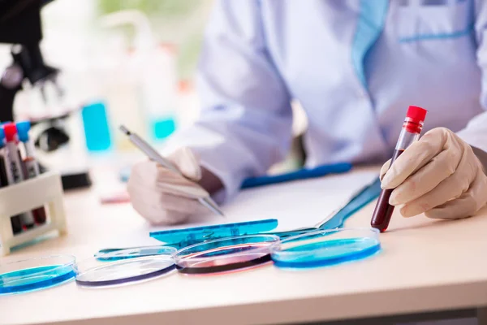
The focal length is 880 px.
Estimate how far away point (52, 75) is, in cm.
110.2
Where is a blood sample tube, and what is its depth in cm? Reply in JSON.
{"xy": [401, 145], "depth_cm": 71.0}
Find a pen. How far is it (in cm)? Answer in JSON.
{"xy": [167, 166], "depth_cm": 84.3}
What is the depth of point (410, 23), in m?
0.994
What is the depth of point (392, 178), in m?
0.699
